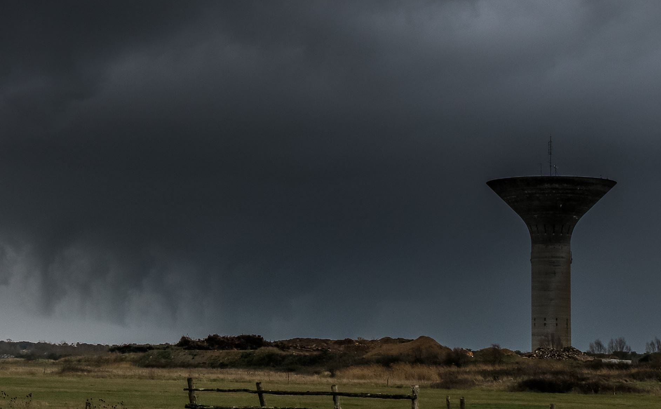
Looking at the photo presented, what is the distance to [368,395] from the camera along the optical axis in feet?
69.2

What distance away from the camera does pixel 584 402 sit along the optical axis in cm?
6452

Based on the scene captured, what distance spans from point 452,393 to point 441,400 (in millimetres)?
9315

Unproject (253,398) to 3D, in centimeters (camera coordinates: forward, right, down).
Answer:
(5852, -456, 1145)

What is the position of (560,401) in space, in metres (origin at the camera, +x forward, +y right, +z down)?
(65.56, 14.89, 12.82)

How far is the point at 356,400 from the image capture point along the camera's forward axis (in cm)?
5758

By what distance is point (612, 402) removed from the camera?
65.5m

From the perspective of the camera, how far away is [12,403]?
47086 millimetres

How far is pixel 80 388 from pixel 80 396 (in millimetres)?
11611

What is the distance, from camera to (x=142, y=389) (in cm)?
6934

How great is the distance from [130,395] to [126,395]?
0.28 meters

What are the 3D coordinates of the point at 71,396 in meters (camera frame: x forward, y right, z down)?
(56.92, -15.01, 11.13)

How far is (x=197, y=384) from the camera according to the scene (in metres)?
70.3

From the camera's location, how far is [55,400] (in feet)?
172

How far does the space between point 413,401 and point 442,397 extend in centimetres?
4670

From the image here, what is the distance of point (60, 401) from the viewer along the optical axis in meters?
52.0
